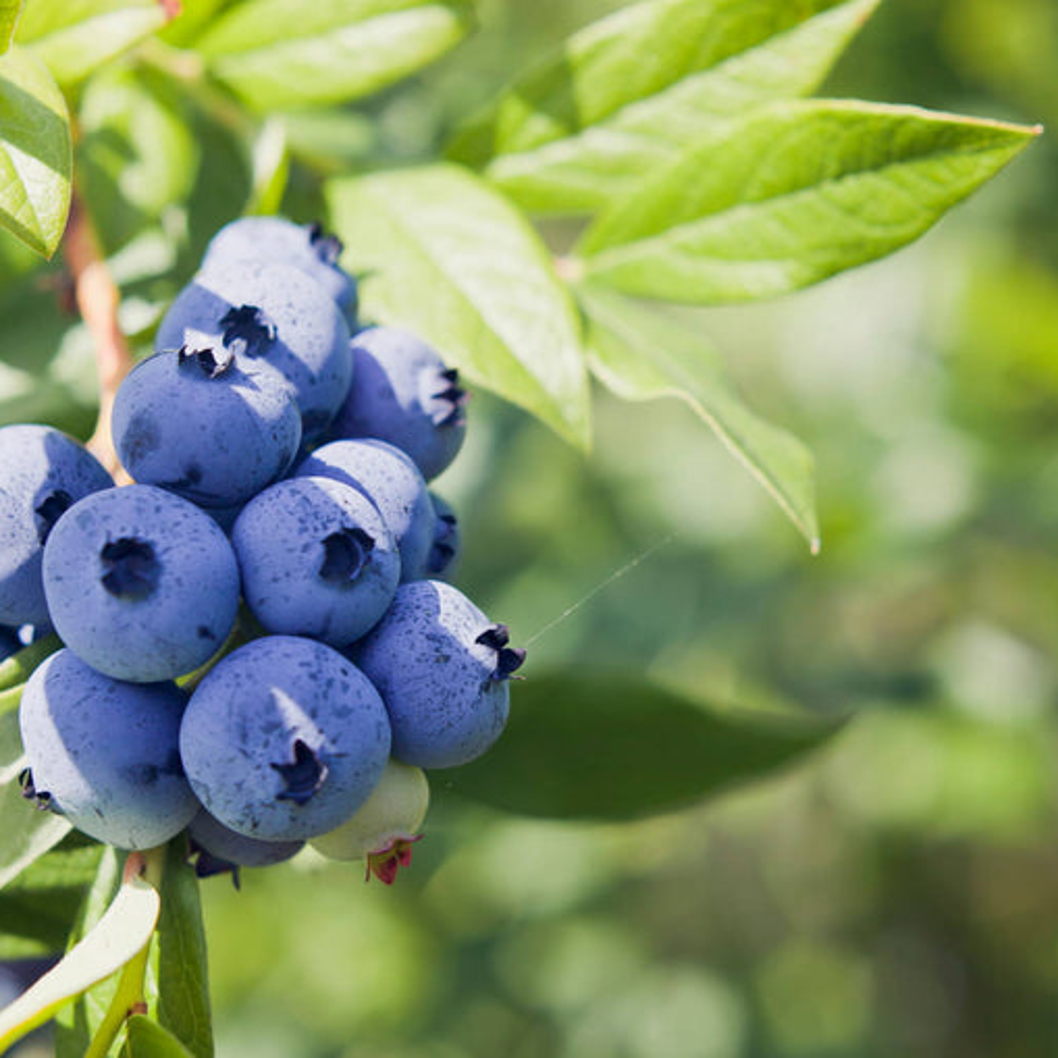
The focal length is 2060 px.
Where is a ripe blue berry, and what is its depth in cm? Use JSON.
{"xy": [283, 738], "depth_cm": 14.0}
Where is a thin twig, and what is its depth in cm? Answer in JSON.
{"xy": [96, 325], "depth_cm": 17.3}
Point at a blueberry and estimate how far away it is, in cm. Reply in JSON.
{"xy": [104, 753], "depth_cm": 14.5}
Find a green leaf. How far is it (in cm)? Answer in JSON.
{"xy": [795, 198], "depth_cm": 18.0}
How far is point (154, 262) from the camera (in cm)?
19.9
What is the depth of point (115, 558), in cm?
14.1
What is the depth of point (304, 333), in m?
0.155
